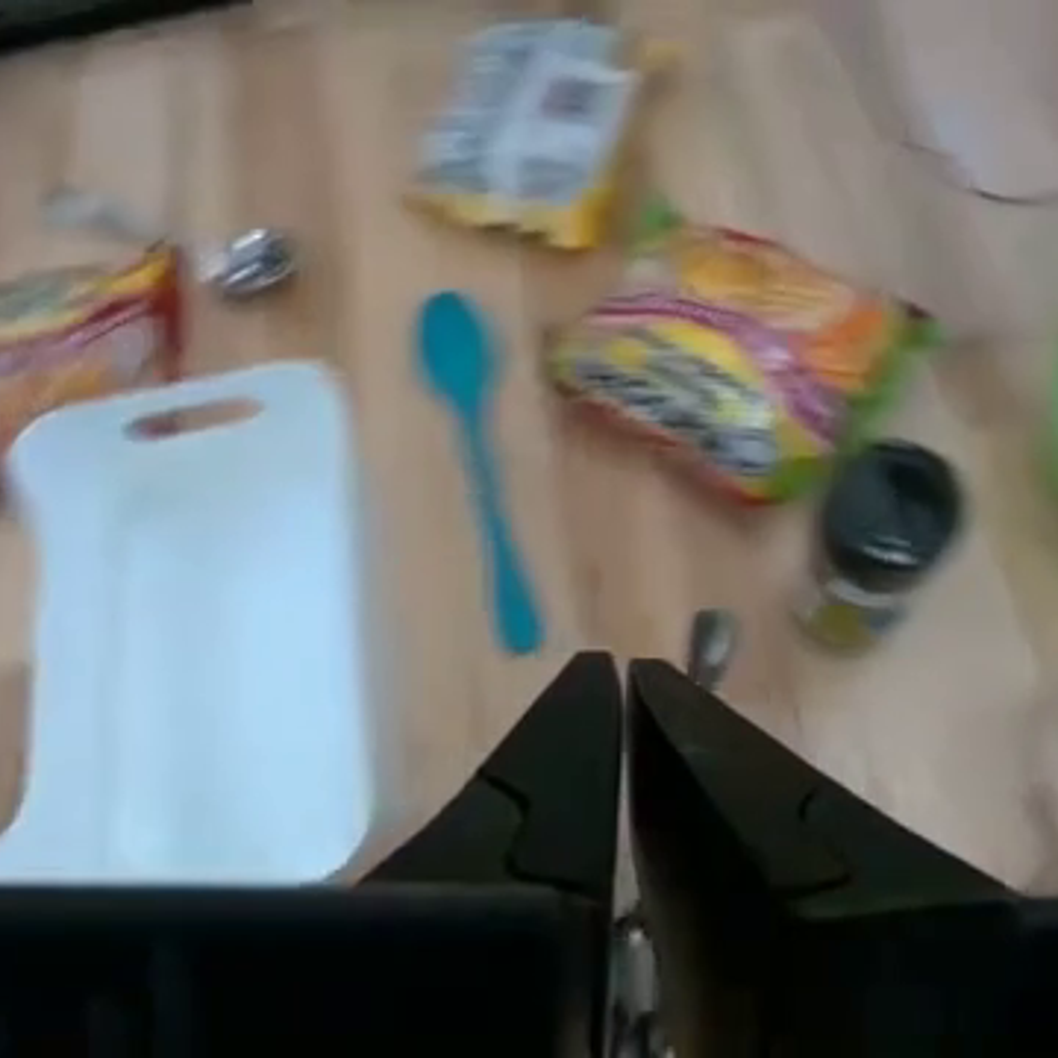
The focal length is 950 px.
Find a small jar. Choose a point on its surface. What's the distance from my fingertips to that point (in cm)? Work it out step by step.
Where the fingertips would meet: at (626, 696), depth: about 10.9 cm
Small jar: at (891, 504), depth: about 29.4 cm
Ahead = object depth - fingertip depth = 29.4 - 10.9 = 18.5 cm
Right of the fingertips: about 10.0 cm
Down from the fingertips: about -2.8 cm
Straight-line distance = sqrt(ahead^2 + right^2 + down^2) = sqrt(18.5^2 + 10.0^2 + (-2.8)^2) = 21.2 cm
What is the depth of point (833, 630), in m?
0.35
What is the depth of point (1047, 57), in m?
0.49
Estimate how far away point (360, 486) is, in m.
0.41
